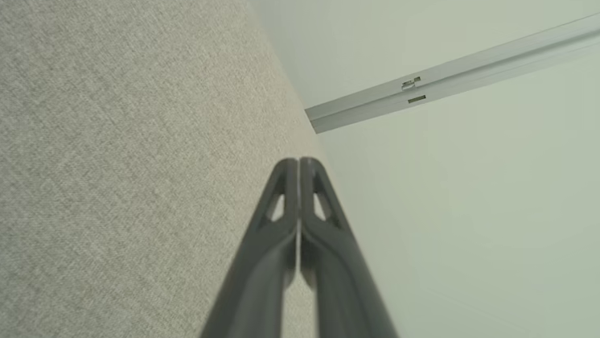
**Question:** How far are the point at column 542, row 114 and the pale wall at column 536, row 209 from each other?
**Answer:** Straight line: 229 mm.

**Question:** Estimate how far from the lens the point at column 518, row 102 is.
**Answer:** 724 mm or so.

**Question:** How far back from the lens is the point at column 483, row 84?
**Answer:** Approximately 716 mm.

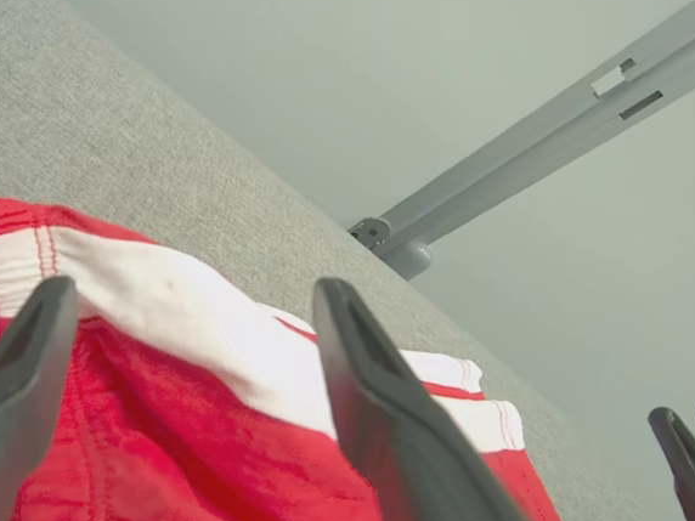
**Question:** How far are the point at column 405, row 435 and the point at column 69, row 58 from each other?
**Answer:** Straight line: 236 mm.

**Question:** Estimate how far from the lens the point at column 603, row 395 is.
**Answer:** 835 mm or so.

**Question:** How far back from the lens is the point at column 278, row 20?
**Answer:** Approximately 546 mm.

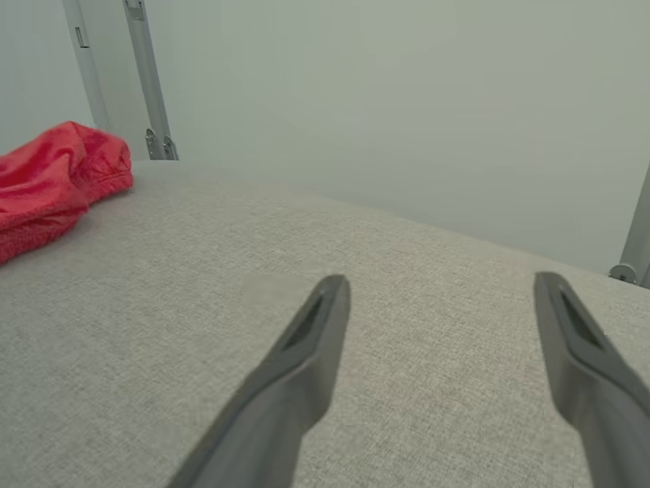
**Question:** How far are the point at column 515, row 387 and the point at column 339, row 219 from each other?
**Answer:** Straight line: 236 mm.

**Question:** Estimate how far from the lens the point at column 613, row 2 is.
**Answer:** 428 mm or so.

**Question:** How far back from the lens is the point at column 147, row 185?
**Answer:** Approximately 554 mm.

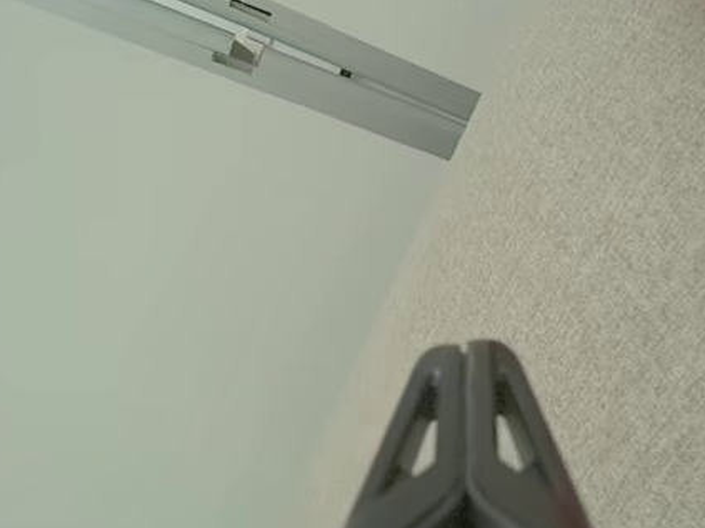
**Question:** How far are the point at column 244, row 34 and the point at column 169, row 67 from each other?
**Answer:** Straight line: 68 mm.

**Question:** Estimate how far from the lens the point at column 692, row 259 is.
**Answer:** 229 mm or so.

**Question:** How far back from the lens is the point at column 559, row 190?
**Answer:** Approximately 313 mm.

